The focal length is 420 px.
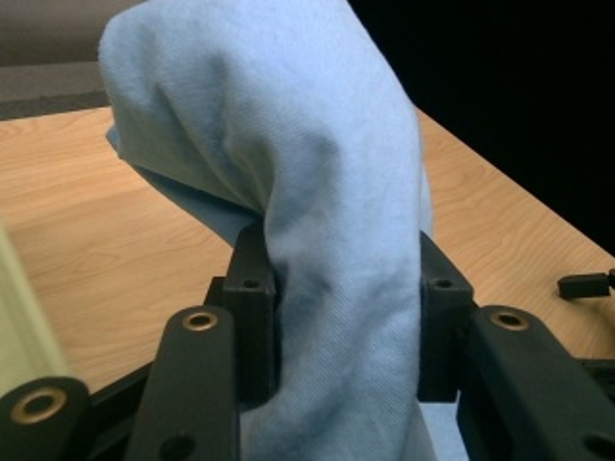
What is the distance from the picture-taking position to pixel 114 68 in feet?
0.30

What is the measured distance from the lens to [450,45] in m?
1.06

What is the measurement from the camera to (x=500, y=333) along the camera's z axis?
0.07m

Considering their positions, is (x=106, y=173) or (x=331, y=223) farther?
(x=106, y=173)

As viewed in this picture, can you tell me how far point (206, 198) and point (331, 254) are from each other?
0.211ft

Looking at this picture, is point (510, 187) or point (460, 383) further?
point (510, 187)

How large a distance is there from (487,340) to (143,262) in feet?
0.92

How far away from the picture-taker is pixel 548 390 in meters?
0.06

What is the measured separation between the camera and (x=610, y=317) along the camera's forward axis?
0.43 meters

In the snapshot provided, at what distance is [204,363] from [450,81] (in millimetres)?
1153

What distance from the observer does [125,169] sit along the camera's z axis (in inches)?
14.34

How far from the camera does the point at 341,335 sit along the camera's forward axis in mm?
75

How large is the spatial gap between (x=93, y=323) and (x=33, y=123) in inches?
8.69

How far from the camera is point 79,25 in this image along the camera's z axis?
1628mm

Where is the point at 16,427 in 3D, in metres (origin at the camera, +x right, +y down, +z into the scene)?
(-0.037, 0.025, 0.051)

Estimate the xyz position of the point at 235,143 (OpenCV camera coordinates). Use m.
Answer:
(-0.015, -0.018, 0.086)

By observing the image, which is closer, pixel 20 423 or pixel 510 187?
pixel 20 423
